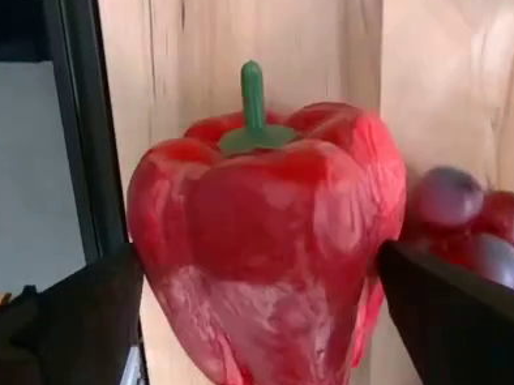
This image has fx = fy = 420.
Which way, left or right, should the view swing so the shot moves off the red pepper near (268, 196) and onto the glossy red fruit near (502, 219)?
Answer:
right
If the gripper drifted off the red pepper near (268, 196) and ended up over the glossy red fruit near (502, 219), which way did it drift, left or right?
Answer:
right
